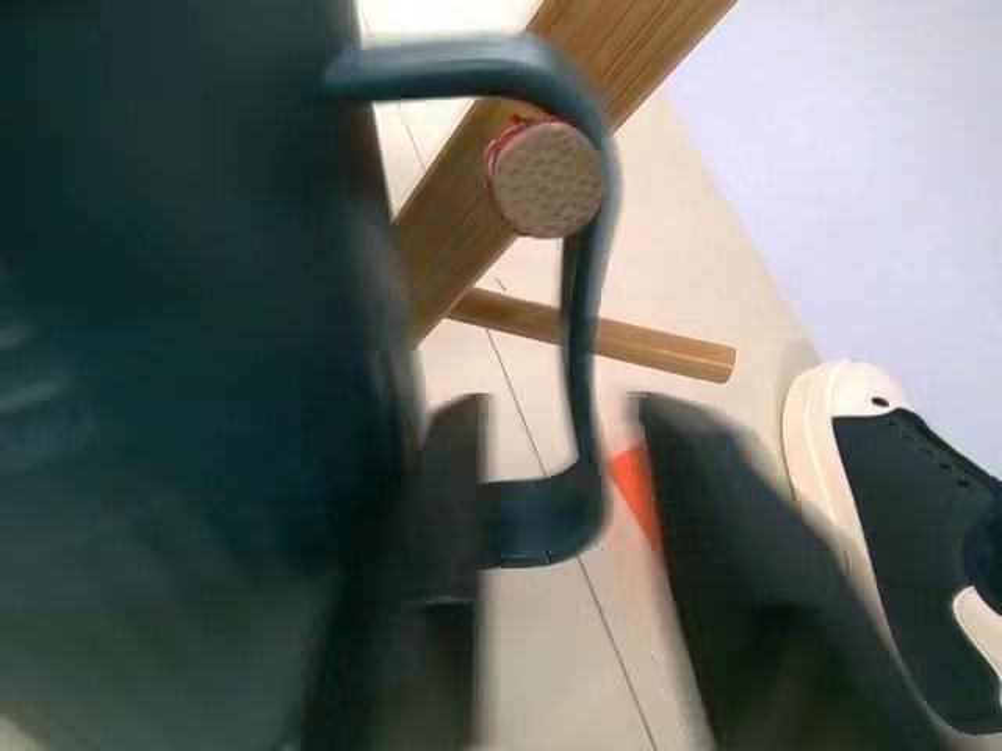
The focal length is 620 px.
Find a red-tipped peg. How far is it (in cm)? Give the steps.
Location: (544, 176)
Opposite edges: (486, 176), (600, 176)
Size in the image = 600 − 486 = 114 px
Real size ≈ 1.2 cm
Distance from the camera = focal length × real size ÷ size in the image = 620 × 1.2 ÷ 114 = 6.5 cm
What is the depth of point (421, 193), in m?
0.129
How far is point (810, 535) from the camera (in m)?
0.065
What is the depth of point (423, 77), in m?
0.059
